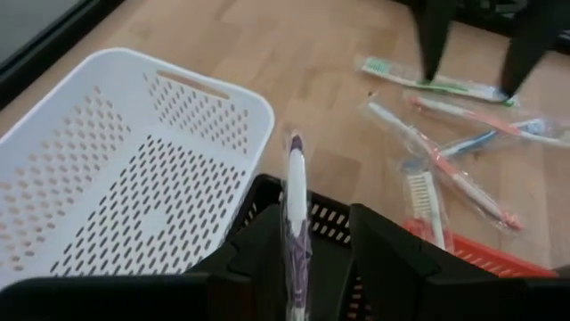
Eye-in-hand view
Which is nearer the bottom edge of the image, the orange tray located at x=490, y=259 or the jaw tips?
the orange tray located at x=490, y=259
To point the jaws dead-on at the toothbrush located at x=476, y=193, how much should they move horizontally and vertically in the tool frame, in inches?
right 6.7 inches and down 2.6 inches
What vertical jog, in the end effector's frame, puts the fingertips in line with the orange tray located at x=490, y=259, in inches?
down 3.0 inches
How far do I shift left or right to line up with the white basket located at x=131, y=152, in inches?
left 6.1 inches
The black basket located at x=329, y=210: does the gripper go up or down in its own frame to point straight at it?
down
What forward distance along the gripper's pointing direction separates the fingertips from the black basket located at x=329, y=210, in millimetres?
102 millimetres
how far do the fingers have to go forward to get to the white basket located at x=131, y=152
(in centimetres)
15.4 centimetres
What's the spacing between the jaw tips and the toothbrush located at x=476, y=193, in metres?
0.240 metres
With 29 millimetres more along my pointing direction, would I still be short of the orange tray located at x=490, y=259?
yes
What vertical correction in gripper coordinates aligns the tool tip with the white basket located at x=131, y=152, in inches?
down 1.0 inches
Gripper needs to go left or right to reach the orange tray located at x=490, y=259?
right
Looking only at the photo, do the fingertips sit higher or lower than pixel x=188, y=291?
higher
